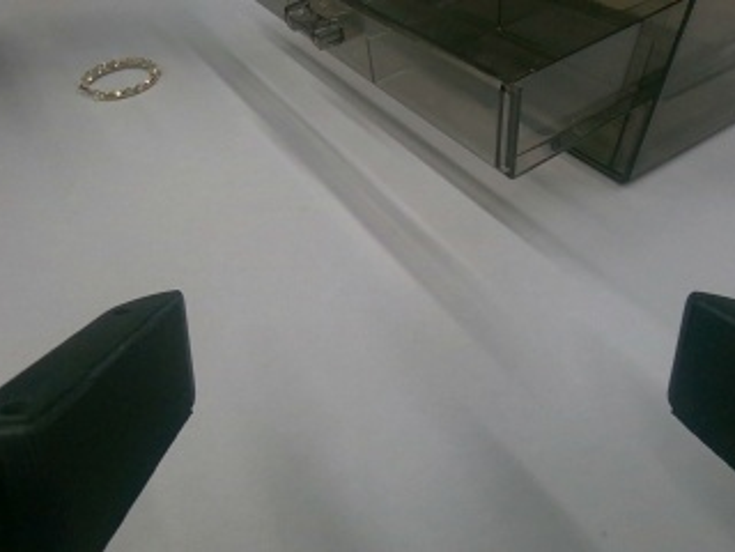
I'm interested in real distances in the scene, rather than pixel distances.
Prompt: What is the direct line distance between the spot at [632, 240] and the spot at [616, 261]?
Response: I get 1.3 cm.

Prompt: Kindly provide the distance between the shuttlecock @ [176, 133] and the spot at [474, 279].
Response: I'd need a view that shows the shuttlecock, and this one doesn't.

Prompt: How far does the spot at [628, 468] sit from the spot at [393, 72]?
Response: It comes to 14.5 cm.

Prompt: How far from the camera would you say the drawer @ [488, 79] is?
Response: I'd estimate 13.6 cm.

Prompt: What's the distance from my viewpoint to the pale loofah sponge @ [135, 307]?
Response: I can't spot any pale loofah sponge.

